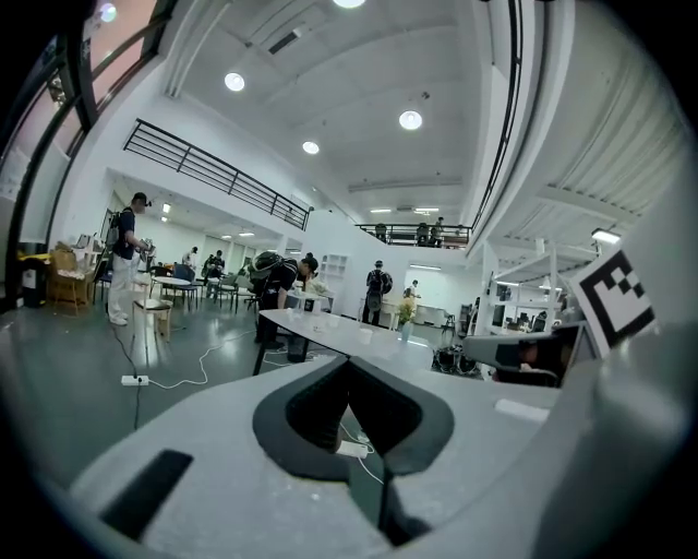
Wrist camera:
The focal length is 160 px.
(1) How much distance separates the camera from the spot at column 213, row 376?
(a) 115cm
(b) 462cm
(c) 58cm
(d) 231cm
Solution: a
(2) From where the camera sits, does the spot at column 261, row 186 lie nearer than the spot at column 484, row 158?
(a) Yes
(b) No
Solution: b
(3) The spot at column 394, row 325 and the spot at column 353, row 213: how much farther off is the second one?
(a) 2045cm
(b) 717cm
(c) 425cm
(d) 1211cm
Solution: c
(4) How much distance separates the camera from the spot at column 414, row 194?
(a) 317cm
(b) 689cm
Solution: b
